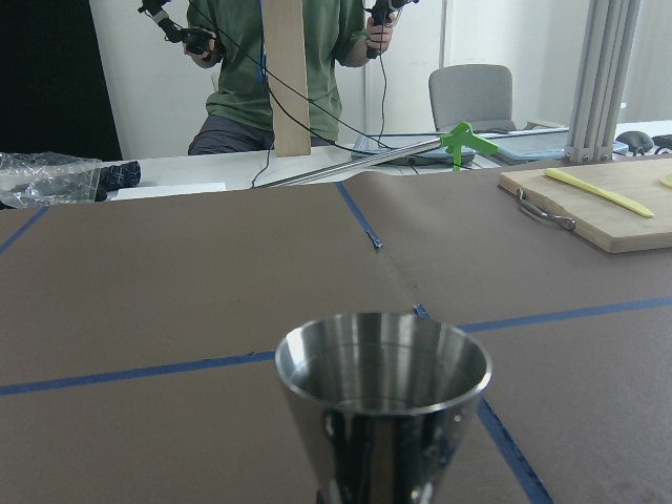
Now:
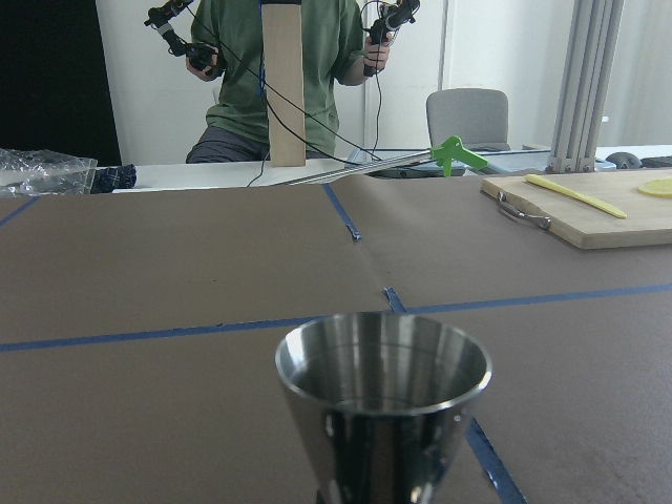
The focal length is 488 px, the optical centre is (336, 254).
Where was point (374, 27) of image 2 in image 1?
[376, 8]
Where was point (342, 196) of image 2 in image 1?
[358, 197]
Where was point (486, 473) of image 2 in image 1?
out of view
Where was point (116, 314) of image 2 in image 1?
[143, 344]
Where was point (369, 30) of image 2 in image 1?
[370, 11]
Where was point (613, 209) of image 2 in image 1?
[639, 207]
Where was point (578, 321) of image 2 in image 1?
[616, 339]
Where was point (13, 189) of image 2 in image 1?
[18, 195]
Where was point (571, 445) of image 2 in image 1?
[626, 486]
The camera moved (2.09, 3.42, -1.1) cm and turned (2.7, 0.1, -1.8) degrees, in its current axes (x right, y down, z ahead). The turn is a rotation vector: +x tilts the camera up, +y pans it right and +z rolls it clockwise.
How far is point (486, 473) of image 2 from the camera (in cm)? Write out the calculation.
Match in image 1: out of view, so can't triangulate
Estimated depth ≈ 23.2 cm
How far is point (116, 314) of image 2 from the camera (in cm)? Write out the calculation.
Match in image 1: (143, 344)
Lens distortion: small
Corrected for the turn = (143, 344) rotated by (-2.7, -0.1, 1.8) degrees = (137, 362)
Parallax in y = 362 − 314 = 48 px
Pixels from centre = 362 − 254 = 108 px
Depth = (focal length × move down − pixels from centre × move ahead) / parallax = (488 × 3.42 − 108 × (-1.1)) / 48 = (1668.96 − (-118.8)) / 48 = 1787.76 / 48 = 37.2 cm
